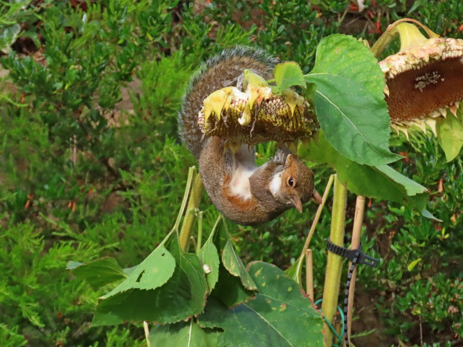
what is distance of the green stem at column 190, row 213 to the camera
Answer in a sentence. Along the camera's viewing axis, the green stem at column 190, row 213 is 46.9 inches out.
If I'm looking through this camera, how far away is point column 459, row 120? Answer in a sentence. From where the picture was taken, point column 459, row 120 is about 44.4 inches away.
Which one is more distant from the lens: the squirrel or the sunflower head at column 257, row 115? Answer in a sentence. Of the squirrel and the sunflower head at column 257, row 115, the one farther from the camera is the squirrel.
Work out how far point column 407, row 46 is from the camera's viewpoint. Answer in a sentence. Along the camera's viewing axis, point column 407, row 46 is 40.6 inches out.
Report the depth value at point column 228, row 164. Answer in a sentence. The depth of point column 228, row 164 is 49.2 inches.
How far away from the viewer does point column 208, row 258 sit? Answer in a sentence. The z-distance from the camera to point column 208, row 258 is 45.4 inches.
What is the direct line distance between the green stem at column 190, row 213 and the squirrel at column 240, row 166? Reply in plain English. Straight-line distance, the green stem at column 190, row 213 to the squirrel at column 240, row 166: 6.1 inches.
